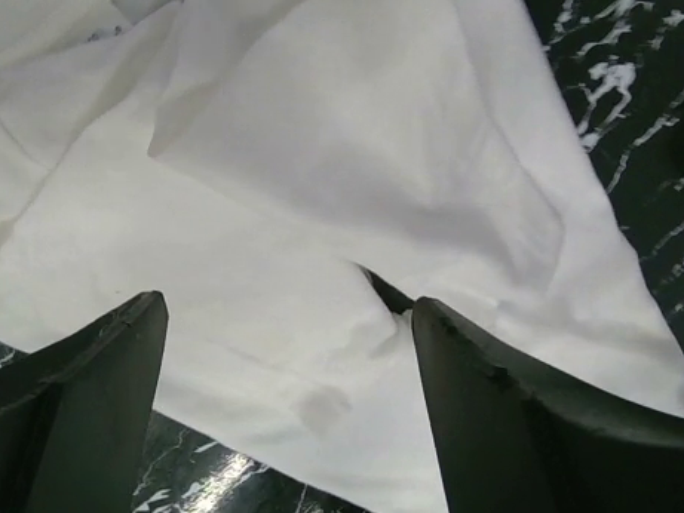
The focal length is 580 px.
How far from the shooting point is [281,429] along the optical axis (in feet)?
0.99

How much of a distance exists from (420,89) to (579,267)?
15.3 cm

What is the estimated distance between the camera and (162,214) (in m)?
0.20

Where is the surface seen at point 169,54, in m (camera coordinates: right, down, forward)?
(-0.054, -0.063, 0.175)

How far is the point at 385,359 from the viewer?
286 mm

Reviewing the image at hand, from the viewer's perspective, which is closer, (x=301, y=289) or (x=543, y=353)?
(x=301, y=289)

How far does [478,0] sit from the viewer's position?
206 mm

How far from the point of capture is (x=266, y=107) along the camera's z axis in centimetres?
19.6

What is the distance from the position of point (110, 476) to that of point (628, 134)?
0.27 meters

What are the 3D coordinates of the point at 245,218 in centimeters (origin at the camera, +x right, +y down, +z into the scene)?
(-3.6, -1.4, 21.4)

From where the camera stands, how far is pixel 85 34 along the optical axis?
16.8 centimetres

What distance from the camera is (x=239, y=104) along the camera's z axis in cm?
19.1

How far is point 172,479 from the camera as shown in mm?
310

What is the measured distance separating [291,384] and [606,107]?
193 millimetres

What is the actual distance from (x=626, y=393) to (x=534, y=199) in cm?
20.6

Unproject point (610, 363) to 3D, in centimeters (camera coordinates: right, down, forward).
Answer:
(16.8, 6.7, 37.8)

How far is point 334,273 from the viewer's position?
243mm

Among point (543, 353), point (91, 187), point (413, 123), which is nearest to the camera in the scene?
point (91, 187)

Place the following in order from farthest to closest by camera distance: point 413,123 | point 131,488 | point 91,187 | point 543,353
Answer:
point 543,353 → point 413,123 → point 91,187 → point 131,488

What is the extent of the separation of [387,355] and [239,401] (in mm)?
75

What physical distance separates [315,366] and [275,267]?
0.07 m

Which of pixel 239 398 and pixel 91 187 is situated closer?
pixel 91 187

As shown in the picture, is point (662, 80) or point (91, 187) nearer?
point (91, 187)
